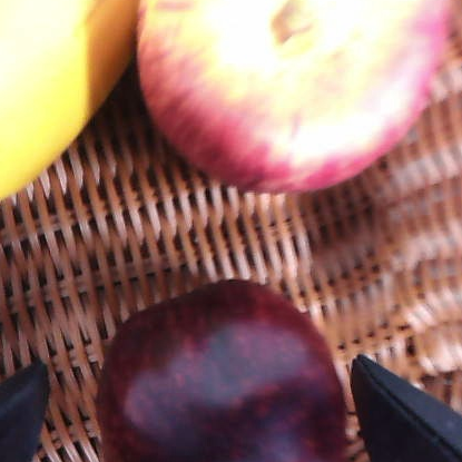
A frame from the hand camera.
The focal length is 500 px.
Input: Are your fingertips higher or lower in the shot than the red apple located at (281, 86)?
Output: lower
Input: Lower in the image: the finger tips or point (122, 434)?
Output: point (122, 434)
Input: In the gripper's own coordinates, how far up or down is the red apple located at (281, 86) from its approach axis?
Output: 6.6 cm up
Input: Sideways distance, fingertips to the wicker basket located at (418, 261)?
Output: 6.4 cm to the right
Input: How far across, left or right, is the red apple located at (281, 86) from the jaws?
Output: 1.5 cm to the right
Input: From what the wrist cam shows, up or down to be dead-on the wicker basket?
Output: up
